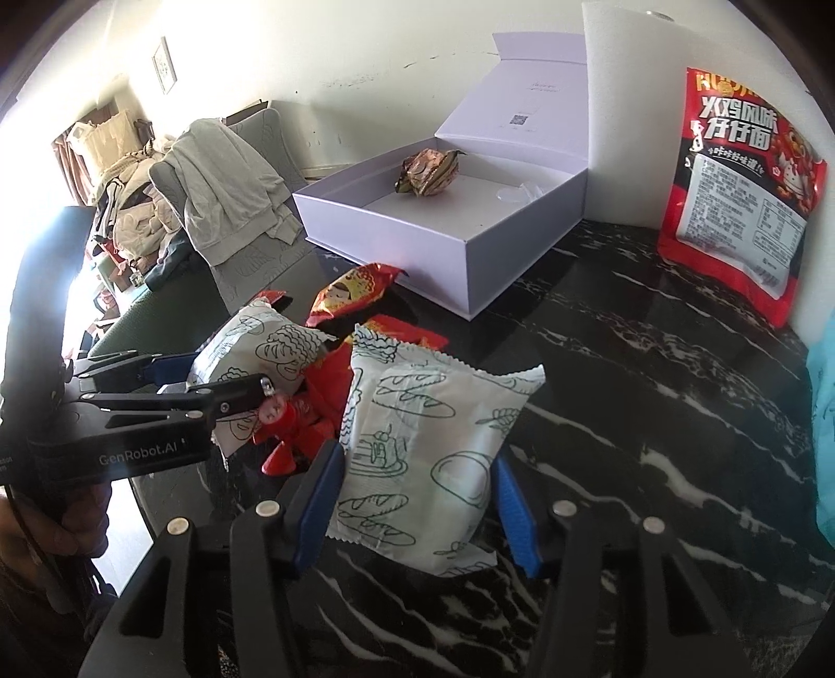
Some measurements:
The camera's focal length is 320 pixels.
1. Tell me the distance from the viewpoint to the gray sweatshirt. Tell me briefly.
The camera is 67 centimeters from the gray sweatshirt.
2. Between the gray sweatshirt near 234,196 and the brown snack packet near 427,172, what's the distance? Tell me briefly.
66 centimeters or so.
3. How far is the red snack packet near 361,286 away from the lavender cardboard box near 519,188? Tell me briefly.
Looks like 25 centimeters.
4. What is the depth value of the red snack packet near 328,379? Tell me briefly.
Around 17 centimeters.
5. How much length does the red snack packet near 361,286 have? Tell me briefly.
7 centimeters, roughly.
